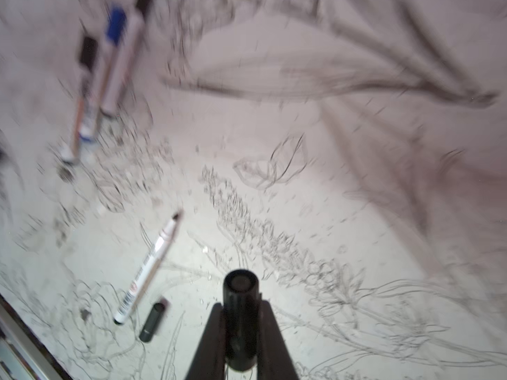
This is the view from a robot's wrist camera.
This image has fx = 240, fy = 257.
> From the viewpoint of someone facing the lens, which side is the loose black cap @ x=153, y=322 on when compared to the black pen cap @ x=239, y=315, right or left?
right
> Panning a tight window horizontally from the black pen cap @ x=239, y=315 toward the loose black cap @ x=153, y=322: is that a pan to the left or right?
left
